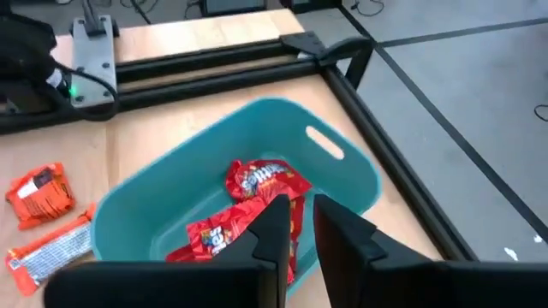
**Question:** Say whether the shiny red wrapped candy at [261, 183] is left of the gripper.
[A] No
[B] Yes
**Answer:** [B]

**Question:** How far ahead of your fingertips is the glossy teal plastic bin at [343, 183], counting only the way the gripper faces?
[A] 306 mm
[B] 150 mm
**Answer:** [B]

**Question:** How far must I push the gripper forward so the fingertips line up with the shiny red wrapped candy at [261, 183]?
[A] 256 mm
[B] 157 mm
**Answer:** [B]

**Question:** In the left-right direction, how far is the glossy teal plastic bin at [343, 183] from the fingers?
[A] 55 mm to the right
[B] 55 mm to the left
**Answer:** [A]

